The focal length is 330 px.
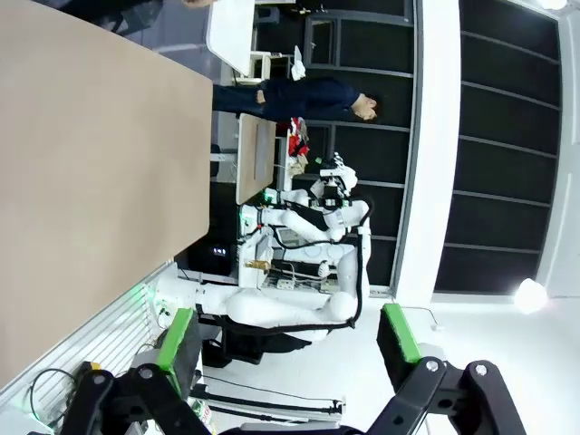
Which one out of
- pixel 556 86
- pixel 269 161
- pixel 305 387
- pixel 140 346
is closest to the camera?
pixel 140 346

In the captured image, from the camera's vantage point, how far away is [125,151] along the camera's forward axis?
2.214 feet

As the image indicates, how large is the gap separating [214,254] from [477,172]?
4.28 m

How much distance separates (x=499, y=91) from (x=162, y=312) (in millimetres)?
5657

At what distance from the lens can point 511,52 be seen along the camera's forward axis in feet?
13.40

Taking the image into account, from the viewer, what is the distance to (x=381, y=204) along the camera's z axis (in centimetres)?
519.0

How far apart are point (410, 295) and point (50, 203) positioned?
5525 millimetres

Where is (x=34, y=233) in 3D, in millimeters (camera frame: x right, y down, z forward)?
(-416, 15, 426)

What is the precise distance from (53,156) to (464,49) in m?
5.66

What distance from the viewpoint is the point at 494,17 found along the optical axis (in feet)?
13.03

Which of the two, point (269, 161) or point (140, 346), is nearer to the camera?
point (140, 346)

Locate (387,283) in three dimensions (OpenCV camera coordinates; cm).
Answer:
(173.6, 103.5, 549.6)

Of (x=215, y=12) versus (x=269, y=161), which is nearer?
(x=215, y=12)

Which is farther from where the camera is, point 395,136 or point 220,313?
point 395,136

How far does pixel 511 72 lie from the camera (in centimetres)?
418.7

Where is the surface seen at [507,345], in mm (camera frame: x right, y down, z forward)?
(3228, 1787, 3820)

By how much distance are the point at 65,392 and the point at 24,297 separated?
40.0 cm

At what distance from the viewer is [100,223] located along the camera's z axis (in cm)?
61.0

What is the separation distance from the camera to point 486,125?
450.5cm

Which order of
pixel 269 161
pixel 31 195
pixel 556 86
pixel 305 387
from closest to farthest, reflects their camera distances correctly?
1. pixel 31 195
2. pixel 269 161
3. pixel 305 387
4. pixel 556 86

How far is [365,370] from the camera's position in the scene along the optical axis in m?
3.49

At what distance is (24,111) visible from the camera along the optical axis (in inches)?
14.49

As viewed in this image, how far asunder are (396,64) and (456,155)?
1742 millimetres
